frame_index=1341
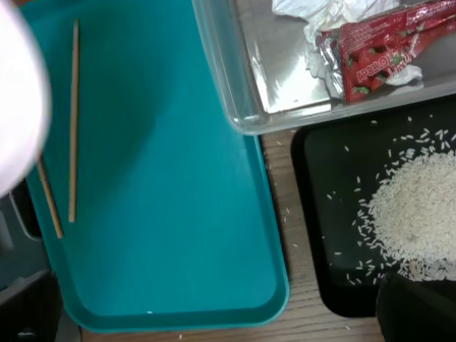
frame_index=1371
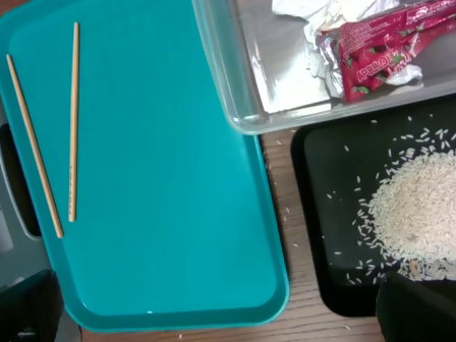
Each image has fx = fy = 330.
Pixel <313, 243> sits 34.1 cm from the camera.
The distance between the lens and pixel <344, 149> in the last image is 32.0 cm.
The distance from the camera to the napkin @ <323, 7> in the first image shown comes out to 28.2 cm.
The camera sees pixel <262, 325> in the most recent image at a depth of 37.6 cm.
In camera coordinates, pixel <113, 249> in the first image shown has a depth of 41.0 cm.
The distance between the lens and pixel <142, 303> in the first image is 41.4 cm.
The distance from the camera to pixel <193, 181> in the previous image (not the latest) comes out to 36.6 cm.
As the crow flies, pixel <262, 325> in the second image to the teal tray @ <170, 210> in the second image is 16.8 cm.
